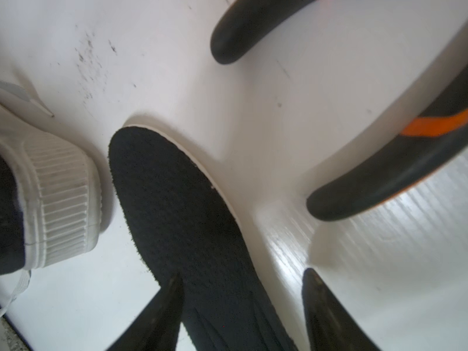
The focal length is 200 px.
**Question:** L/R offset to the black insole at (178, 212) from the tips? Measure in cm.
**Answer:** Left: 3.6 cm.

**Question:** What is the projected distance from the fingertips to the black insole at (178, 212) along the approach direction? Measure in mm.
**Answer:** ~32 mm.

